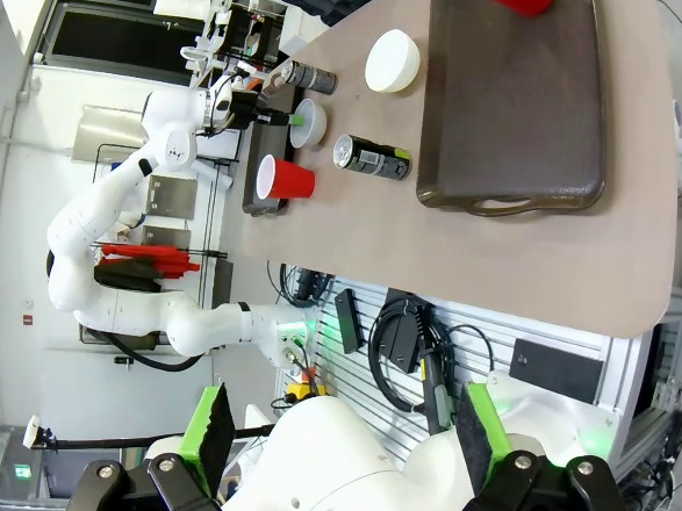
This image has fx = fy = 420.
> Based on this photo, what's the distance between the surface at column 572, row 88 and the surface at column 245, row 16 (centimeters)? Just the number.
316.1
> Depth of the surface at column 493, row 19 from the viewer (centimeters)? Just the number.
50.9
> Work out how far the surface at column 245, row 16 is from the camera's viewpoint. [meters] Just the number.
2.888
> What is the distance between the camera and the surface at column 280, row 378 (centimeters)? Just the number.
121.1
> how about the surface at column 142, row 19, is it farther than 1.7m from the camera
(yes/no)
yes
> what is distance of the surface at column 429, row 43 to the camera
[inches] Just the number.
23.2
